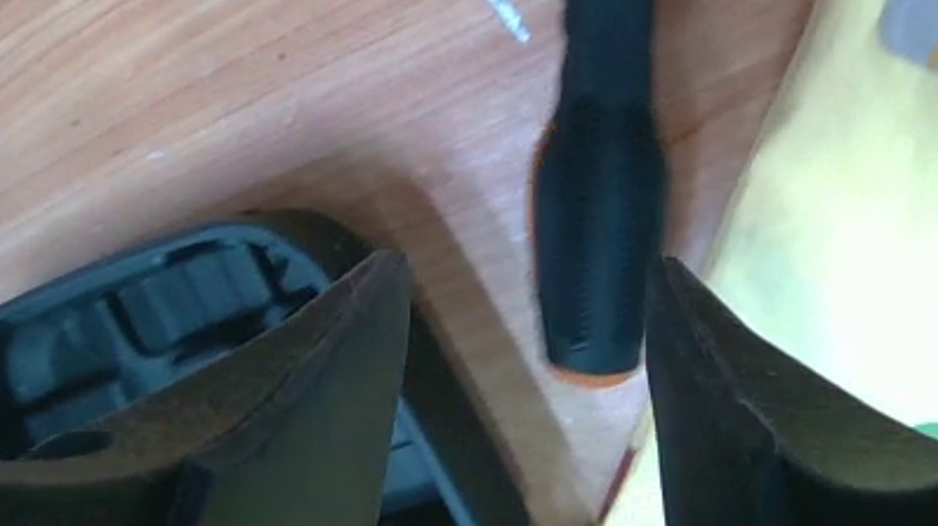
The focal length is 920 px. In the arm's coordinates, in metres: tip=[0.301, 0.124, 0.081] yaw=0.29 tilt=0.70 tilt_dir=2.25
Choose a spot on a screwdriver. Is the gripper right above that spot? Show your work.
Screwdriver: pixel (599, 173)
Going straight down, the gripper lands at: (591, 216)
Gap right in the image: about 0.000 m
Gap up in the image: about 0.008 m
Image right, in the arm's axes = (cos(yaw), sin(yaw)) = (cos(0.29), sin(0.29)) = (0.958, 0.286)
Image up, in the arm's axes = (-sin(yaw), cos(yaw)) = (-0.286, 0.958)
Move = gap right * image right + gap up * image up = 0.000 * (0.958, 0.286) + 0.008 * (-0.286, 0.958) = (-0.002, 0.008) m
Target = tip + move = (0.301, 0.124) + (-0.002, 0.008) = (0.299, 0.132) m
Length of the move = sqrt((-0.002)^2 + 0.008^2) = 0.008 m
Lined up (within 0.02 m)? 0.008 < 0.02, so yes
